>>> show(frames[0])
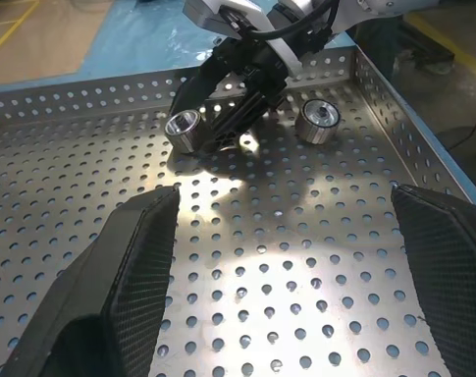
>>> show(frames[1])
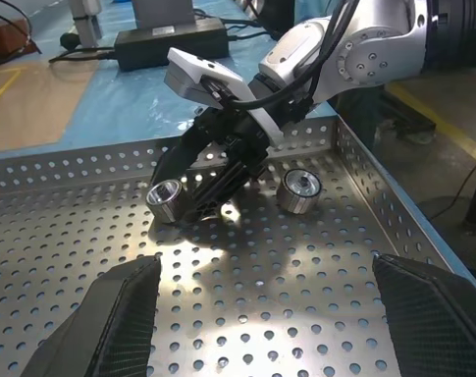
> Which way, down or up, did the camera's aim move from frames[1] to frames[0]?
Down
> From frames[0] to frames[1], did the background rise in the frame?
No
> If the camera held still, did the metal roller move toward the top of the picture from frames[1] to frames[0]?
Yes
